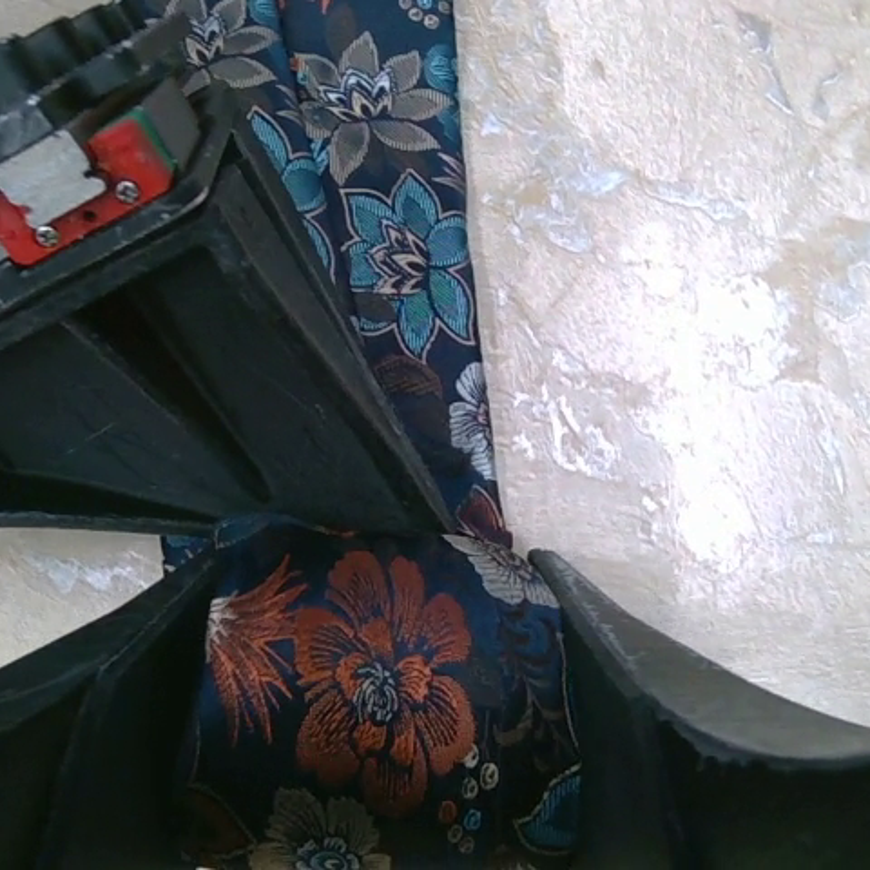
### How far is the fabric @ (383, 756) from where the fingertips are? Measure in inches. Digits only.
1.7

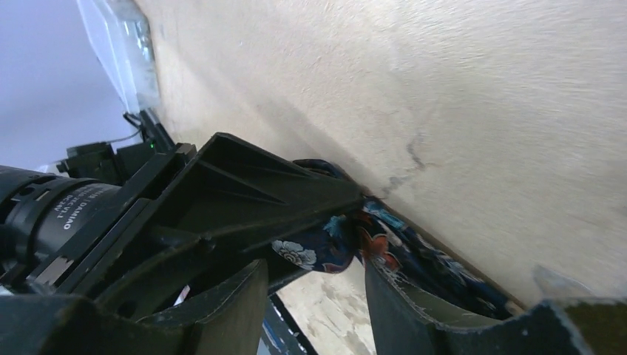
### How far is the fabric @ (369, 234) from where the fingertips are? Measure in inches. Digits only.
1.5

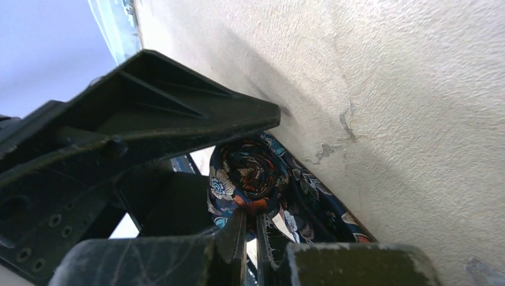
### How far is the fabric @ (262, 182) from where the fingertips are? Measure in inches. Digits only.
0.7

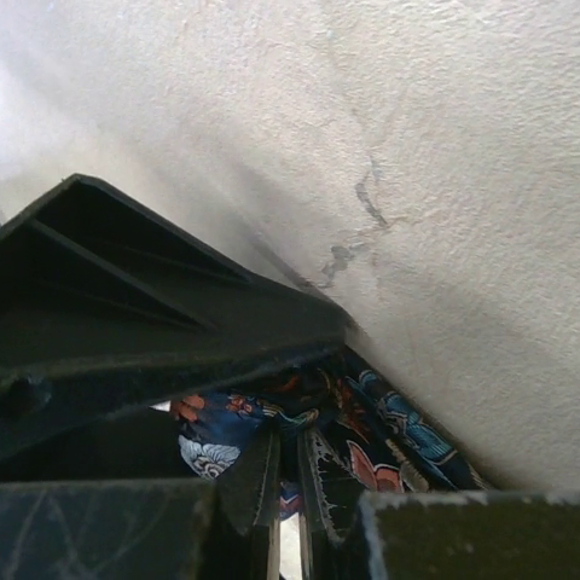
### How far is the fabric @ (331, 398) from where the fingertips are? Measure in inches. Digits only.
0.5

